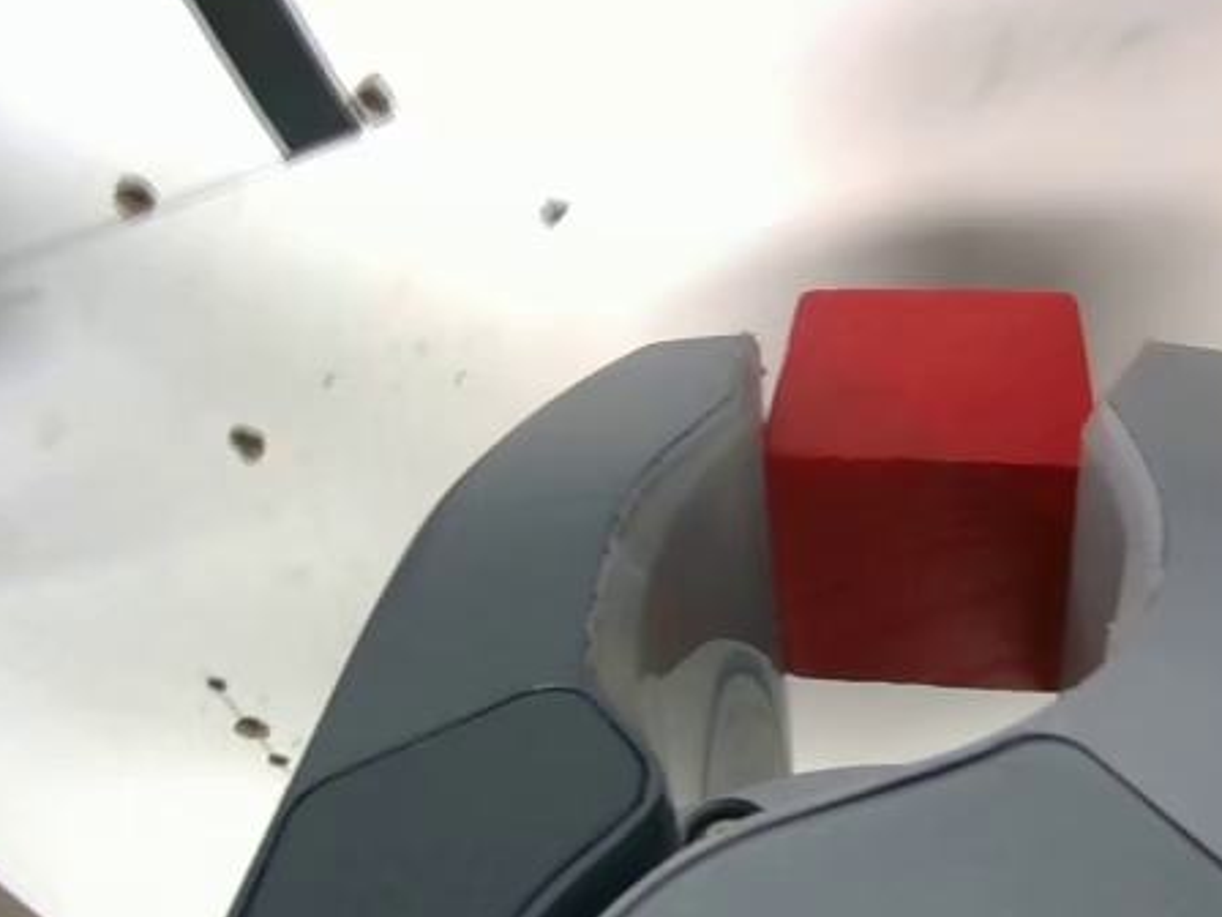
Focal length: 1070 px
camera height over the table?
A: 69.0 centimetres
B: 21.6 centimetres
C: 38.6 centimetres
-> B
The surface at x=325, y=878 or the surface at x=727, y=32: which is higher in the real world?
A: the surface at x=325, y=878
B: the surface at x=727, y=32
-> A
